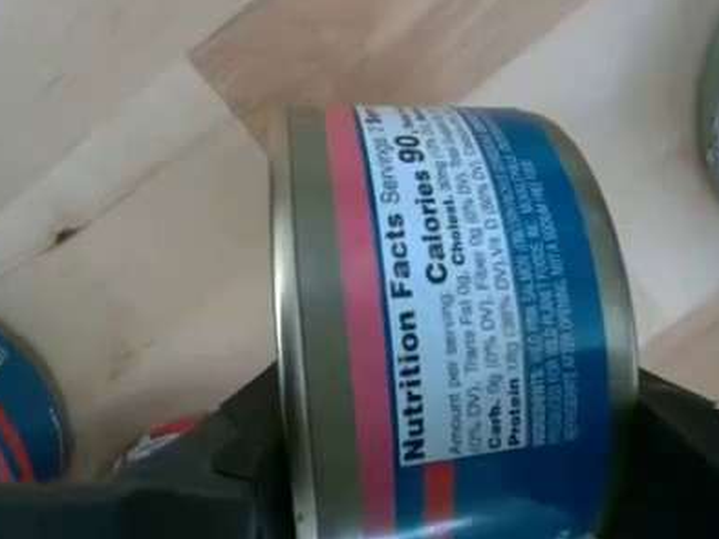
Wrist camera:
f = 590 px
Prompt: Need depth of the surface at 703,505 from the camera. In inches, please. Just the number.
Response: 2.5

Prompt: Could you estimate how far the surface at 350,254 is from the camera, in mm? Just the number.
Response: 71

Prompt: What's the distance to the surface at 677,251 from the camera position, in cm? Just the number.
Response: 15.9

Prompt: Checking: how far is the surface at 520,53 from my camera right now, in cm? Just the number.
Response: 14.0

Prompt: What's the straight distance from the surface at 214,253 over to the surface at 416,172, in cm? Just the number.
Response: 8.2

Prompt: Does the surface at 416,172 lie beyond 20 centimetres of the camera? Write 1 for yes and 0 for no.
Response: 0

